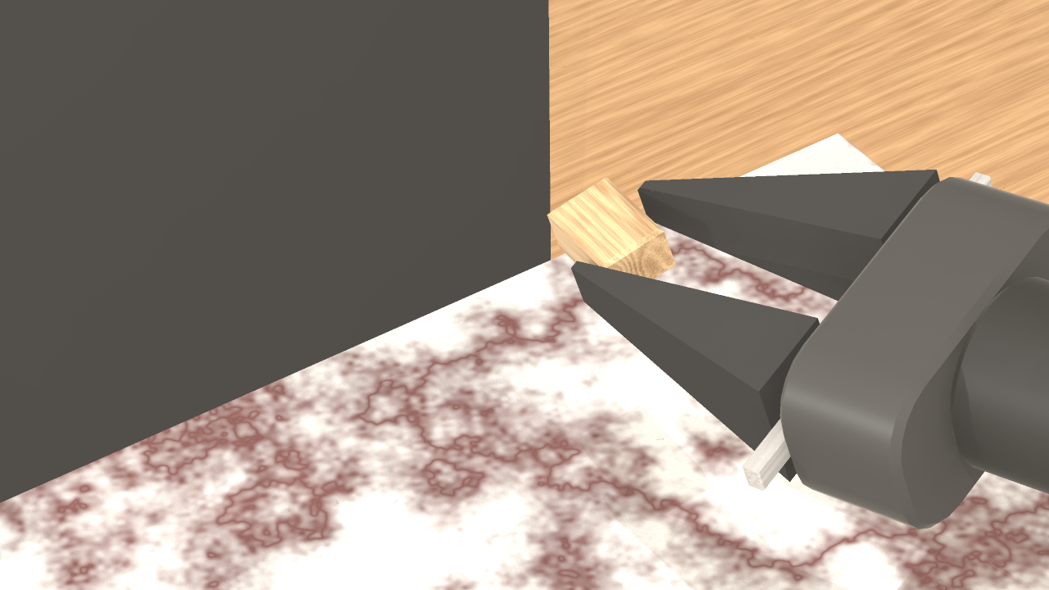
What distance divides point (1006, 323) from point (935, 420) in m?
0.034

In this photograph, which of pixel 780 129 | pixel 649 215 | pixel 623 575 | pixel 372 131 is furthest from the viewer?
pixel 780 129

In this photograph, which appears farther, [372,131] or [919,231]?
[372,131]

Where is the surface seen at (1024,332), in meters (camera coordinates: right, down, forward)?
(0.139, 0.010, 0.992)

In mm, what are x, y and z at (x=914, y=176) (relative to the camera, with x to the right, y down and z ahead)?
(116, -35, 1061)

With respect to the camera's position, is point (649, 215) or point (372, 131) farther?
point (372, 131)

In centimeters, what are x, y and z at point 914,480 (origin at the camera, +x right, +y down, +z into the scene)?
(10.9, 5.2, 100.2)

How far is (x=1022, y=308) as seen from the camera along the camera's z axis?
39.30 inches

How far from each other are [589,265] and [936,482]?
13.9 cm

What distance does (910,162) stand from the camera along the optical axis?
2.754m

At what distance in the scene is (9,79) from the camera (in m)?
1.556

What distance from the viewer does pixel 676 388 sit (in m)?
1.397

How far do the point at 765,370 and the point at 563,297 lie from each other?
0.422 m

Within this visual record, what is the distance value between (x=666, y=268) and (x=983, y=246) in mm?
119

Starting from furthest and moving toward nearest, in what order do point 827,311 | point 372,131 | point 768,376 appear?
point 372,131
point 827,311
point 768,376

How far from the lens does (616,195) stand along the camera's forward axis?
1.107m

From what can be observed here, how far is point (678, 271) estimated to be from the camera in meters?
1.452

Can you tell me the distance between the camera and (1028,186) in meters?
2.729

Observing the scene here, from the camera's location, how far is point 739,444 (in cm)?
137.2

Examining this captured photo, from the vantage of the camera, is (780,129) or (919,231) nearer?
(919,231)

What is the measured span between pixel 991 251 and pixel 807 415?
7.1cm

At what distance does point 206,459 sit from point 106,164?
284mm

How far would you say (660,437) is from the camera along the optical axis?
137.6 centimetres
